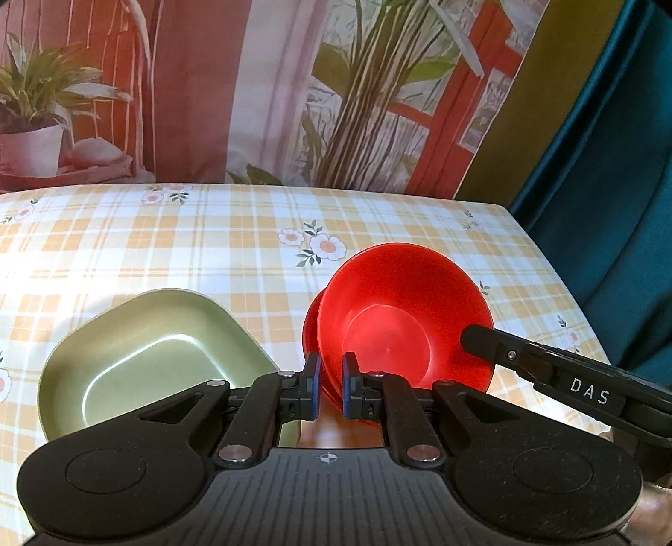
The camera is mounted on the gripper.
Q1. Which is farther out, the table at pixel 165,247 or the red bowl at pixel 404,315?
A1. table

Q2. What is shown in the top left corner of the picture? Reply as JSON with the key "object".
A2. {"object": "potted plant"}

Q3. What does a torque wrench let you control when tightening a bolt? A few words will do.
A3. How tightly it's turned

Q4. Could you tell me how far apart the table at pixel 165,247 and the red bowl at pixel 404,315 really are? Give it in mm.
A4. 209

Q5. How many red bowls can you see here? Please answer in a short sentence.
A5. There are two red bowls, one mostly hidden behind the other.

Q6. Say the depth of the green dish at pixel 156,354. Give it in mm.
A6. 186

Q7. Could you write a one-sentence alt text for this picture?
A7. A black robot gripper reaches over a checked tablecloth towards red bowls, with a green dish beside them.

